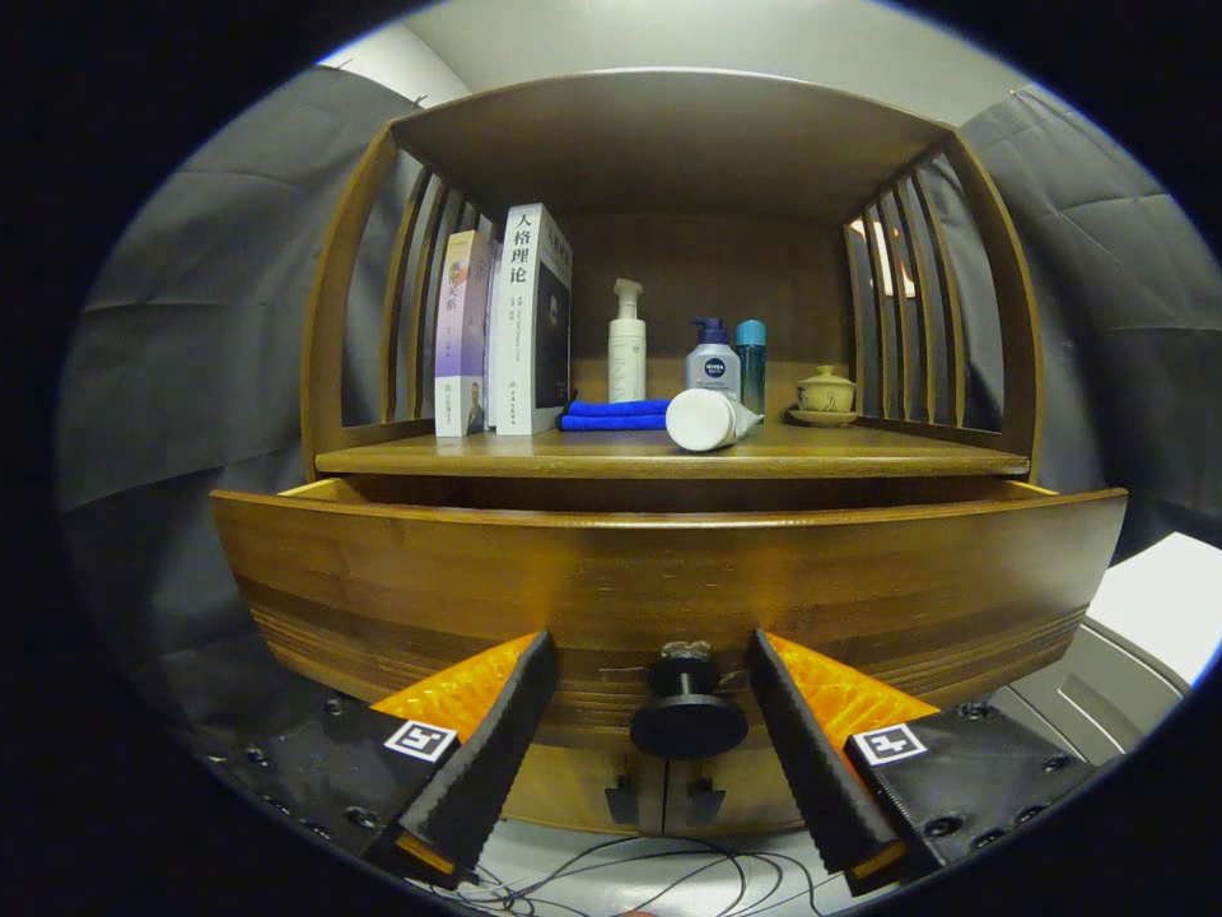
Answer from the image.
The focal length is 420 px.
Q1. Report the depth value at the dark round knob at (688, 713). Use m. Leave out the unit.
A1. 0.108

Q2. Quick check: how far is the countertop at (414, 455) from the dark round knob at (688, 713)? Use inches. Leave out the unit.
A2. 9.1

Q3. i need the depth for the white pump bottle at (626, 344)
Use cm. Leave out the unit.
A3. 43.9

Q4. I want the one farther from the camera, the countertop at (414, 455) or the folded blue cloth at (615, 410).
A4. folded blue cloth

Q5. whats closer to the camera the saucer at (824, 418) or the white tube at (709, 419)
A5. white tube

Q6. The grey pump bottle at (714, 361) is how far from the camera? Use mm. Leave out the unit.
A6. 436

